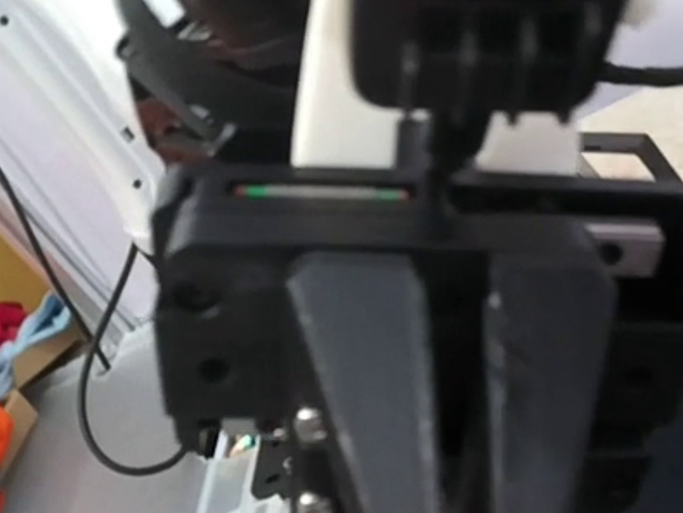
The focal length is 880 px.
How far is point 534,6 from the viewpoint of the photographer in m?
0.10

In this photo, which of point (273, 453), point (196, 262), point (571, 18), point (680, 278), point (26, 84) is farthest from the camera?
point (273, 453)

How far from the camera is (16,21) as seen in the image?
420mm

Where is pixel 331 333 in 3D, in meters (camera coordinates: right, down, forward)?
(-0.001, 0.011, 0.120)

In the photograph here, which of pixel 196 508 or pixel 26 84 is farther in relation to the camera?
pixel 196 508

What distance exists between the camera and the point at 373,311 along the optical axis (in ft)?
0.40

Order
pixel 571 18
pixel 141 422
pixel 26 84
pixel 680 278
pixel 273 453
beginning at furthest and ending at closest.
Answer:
pixel 141 422 → pixel 273 453 → pixel 26 84 → pixel 680 278 → pixel 571 18

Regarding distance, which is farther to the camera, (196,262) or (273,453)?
(273,453)

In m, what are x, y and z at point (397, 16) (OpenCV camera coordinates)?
(0.007, -0.029, 0.105)

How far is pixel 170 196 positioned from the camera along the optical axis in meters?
0.15

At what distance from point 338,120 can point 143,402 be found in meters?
0.59

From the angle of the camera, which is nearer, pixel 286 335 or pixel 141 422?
pixel 286 335

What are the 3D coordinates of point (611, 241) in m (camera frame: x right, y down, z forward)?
(0.047, -0.003, 0.150)

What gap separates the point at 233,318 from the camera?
14.2 cm

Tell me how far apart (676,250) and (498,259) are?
0.148 ft

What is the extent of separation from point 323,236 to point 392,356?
0.080ft

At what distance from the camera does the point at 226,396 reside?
0.16m

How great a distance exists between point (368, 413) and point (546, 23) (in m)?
0.05

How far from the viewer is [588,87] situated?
0.11m

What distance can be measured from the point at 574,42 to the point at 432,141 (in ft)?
0.14

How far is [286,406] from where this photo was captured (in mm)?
148

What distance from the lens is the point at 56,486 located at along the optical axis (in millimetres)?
681

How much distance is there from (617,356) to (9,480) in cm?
70.0
